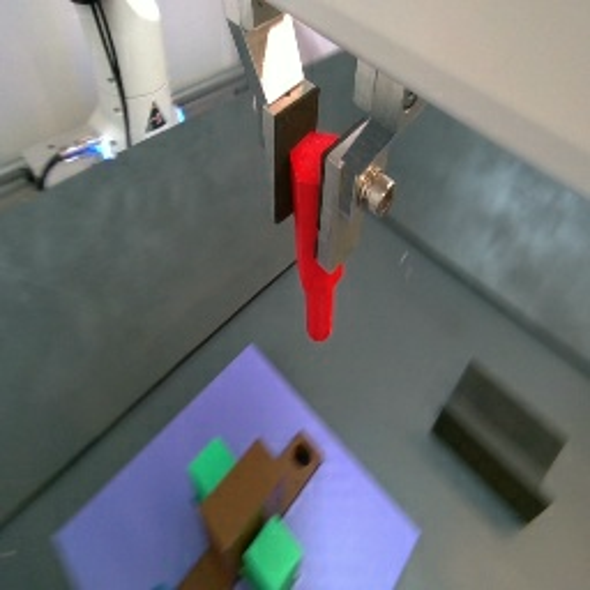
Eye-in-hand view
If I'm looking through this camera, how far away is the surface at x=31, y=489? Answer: 369 mm or so.
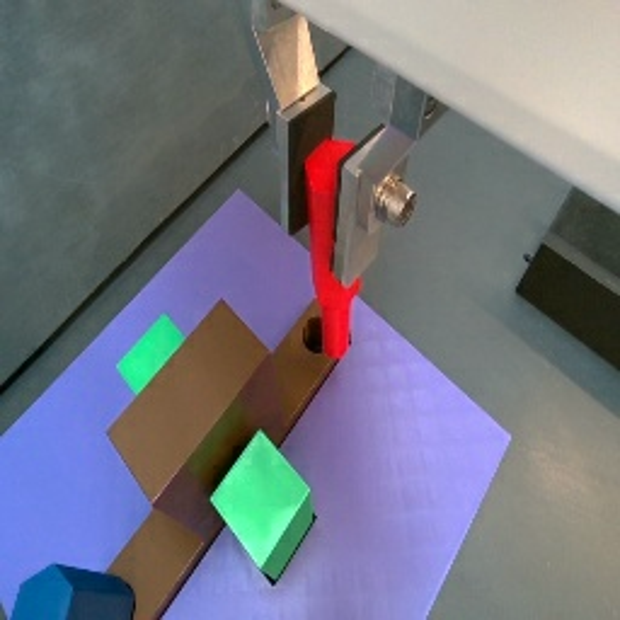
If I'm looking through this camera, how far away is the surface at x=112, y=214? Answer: 333 mm or so.
